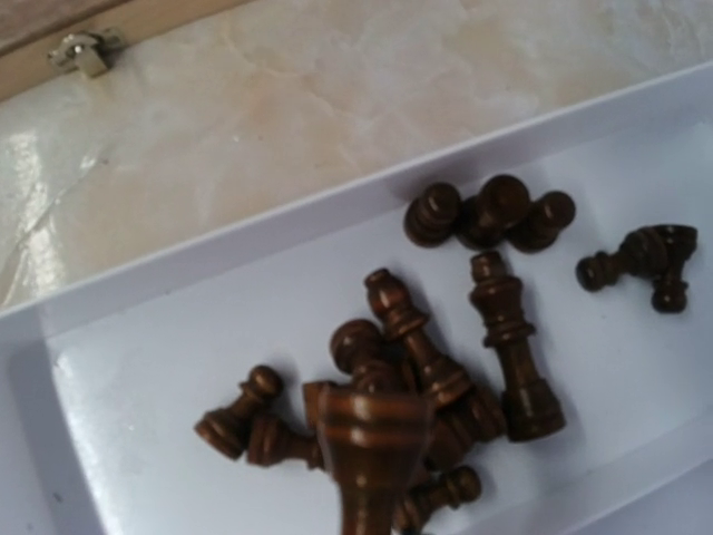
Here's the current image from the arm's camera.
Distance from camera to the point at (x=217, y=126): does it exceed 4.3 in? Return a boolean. true
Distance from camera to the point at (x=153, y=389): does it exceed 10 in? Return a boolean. false
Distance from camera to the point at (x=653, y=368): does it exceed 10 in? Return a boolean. false
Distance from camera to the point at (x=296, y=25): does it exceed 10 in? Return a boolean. false
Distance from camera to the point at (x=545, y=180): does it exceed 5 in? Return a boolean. true
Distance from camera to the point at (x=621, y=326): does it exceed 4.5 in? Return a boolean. true
